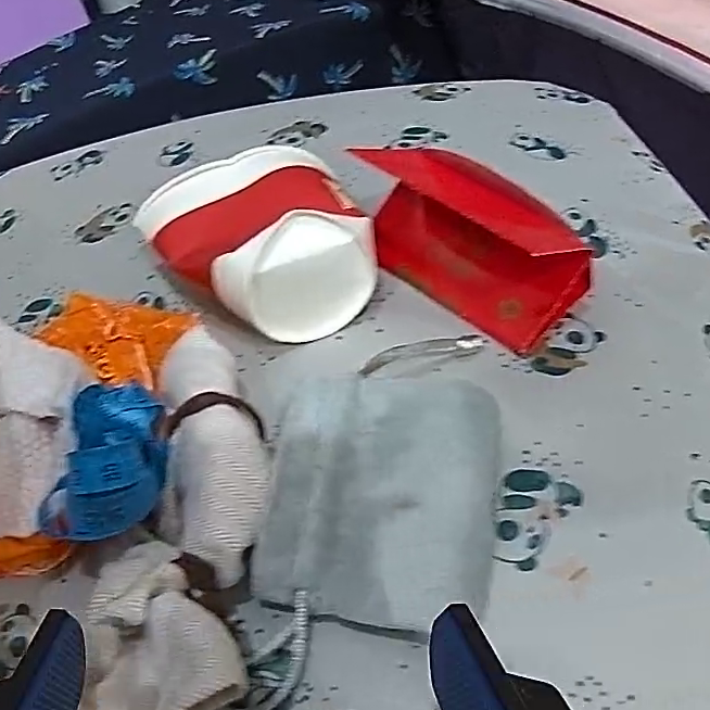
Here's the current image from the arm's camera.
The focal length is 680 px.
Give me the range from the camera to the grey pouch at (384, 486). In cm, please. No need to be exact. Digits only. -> 18
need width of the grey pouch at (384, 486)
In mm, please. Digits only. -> 60
